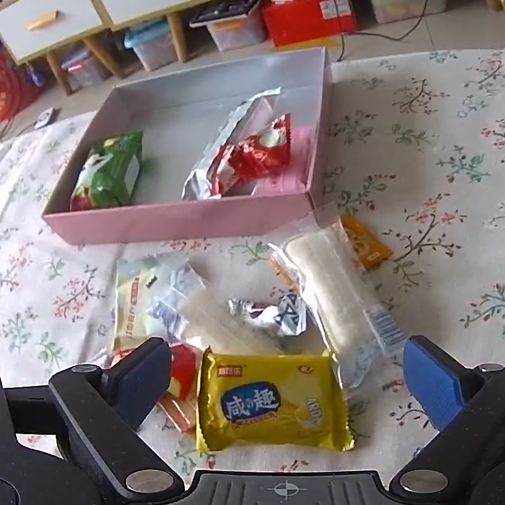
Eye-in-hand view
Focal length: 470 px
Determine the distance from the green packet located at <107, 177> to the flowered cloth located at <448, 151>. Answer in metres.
0.290
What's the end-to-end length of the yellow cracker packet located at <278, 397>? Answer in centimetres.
8.2
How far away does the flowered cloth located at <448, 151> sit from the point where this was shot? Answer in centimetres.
36.1
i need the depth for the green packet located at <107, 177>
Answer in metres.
0.387
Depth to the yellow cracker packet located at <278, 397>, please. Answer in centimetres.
24.8
